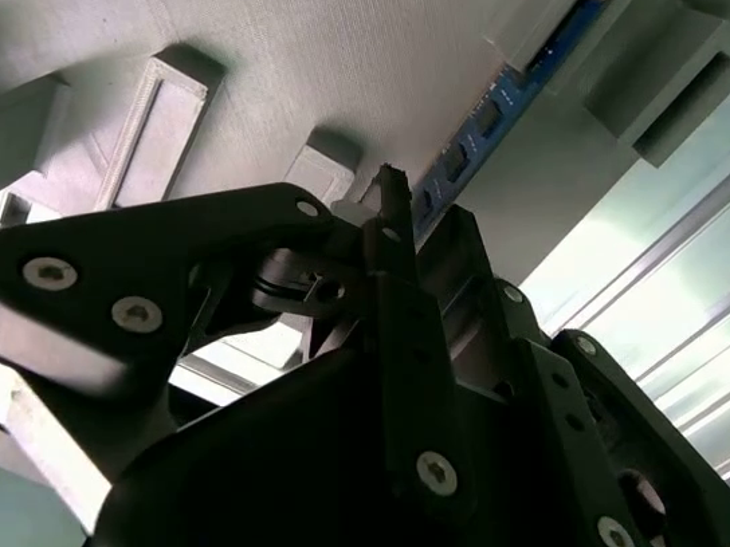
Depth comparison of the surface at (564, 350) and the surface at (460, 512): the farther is the surface at (564, 350).
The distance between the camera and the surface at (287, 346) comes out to 220 mm.
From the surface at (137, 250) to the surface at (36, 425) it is 28 mm.
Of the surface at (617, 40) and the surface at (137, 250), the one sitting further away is the surface at (617, 40).
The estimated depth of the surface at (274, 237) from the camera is 103 mm.
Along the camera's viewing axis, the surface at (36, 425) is 70 mm out.
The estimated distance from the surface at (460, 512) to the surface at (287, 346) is 161 mm.
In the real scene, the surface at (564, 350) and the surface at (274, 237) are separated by 70 mm, point to point.
